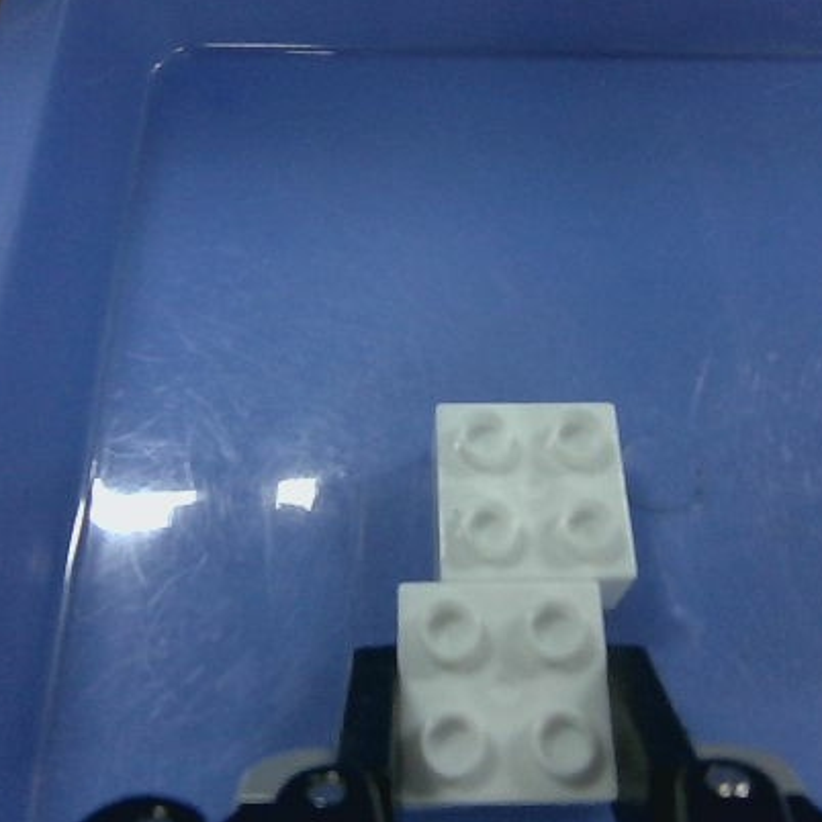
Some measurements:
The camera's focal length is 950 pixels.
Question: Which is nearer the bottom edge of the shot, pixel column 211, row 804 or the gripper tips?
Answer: pixel column 211, row 804

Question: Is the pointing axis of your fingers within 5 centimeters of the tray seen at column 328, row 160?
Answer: nope

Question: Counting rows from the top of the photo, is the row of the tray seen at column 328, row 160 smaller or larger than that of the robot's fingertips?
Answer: smaller

